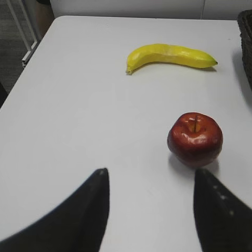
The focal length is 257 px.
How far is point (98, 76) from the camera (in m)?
0.516
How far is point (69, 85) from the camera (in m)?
0.499
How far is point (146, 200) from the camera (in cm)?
34.9
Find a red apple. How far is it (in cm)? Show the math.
Position in the image: (195, 138)
Edges: (176, 120), (215, 158)
Span in the image = √((215 − 176)² + (158 − 120)²) = 54 px
True span ≈ 7.2 cm
Depth = focal length × true span / span in the image = 257 × 7.2 / 54 = 34.3 cm
